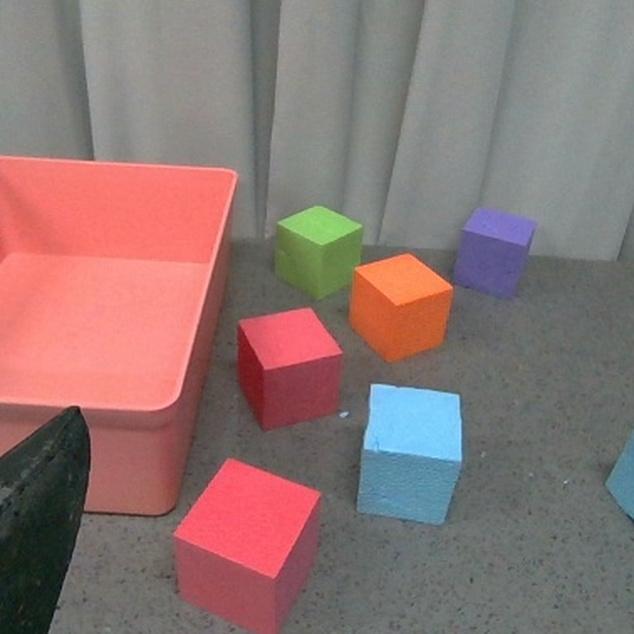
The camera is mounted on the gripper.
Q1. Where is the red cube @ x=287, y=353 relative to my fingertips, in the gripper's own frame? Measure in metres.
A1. left: 0.019 m / down: 0.193 m / forward: 0.319 m

